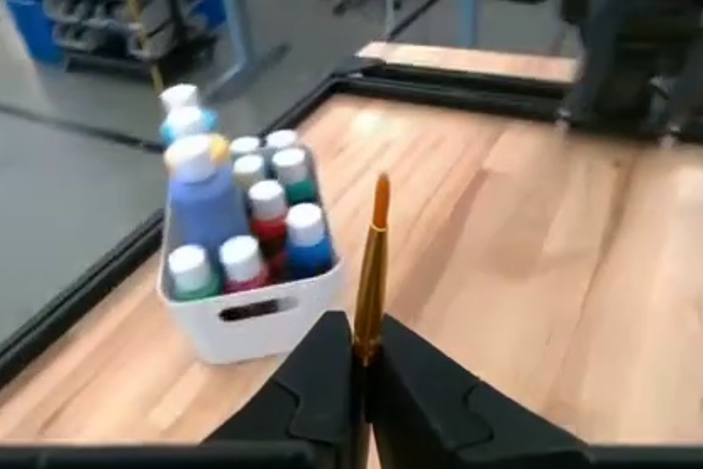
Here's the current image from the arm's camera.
[request] Should the bottle at 205,193 go left or right if it is to be horizontally centred in this photo?
[A] left
[B] right
[reply] [B]
[request] right or left: where does the bottle at 205,193 have to go to get to the thin orange paintbrush at 366,351?
[A] right
[B] left
[reply] [A]
[request] Is the bottle at 205,193 narrow enough to fit between the fingers when they open to 2 centimetres?
[A] No
[B] Yes
[reply] [A]
[request] Tell me whether the thin orange paintbrush at 366,351 has to head closer to the camera or farther from the camera to reach the bottle at 205,193.
[A] closer
[B] farther
[reply] [B]
[request] To place the thin orange paintbrush at 366,351 at the bottle at 205,193, would a person move it down or up in the picture?
[A] up
[B] down
[reply] [A]
